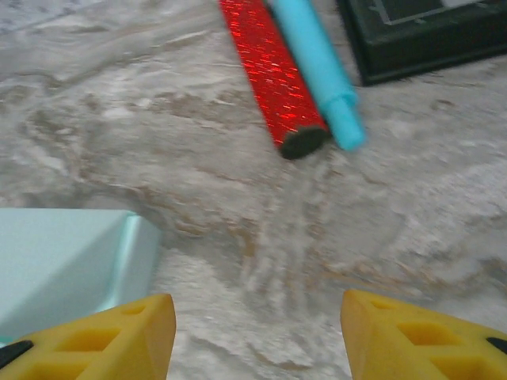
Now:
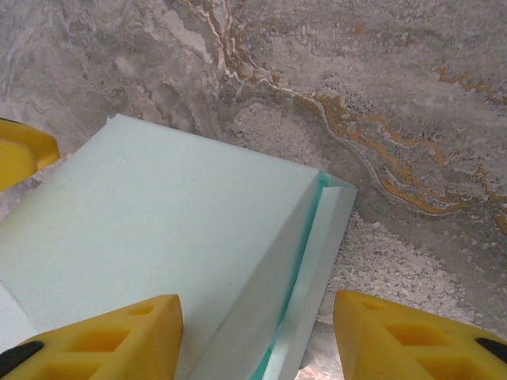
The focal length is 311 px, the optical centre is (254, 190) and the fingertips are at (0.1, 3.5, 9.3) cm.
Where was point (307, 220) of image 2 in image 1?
[119, 240]
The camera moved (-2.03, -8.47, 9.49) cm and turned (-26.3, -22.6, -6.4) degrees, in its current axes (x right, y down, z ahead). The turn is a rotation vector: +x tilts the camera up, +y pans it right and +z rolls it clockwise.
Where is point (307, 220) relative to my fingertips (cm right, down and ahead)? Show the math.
In image 1: (119, 240)
Lens distortion: small
With the camera's turn undone = (119, 240) rotated by (26.3, 22.6, 6.4) degrees = (252, 86)
Shift in y = 86 − 220 = -134 px
Pixels from centre = 86 − 190 = -104 px
Depth = (focal length × move down − pixels from centre × move ahead) ÷ shift = (311 × (-8.47) − (-104) × 9.49) ÷ (-134) = (-2634.17 − (-986.96)) ÷ (-134) = -1647.21 ÷ (-134) = 12.3 cm
Right of the camera = (x − centre x) × depth ÷ focal length = (307 − 254) × 12.3 ÷ 311 = 2.1 cm
Down from the camera = (y − centre y) × depth ÷ focal length = (220 − 190) × 12.3 ÷ 311 = 1.2 cm
Offset = (right, down, depth) − fingertips = (2.1, 1.2, 12.3) − (0.1, 3.5, 9.3) = (2.0, -2.3, 3.0) cm
Between the fingers? no
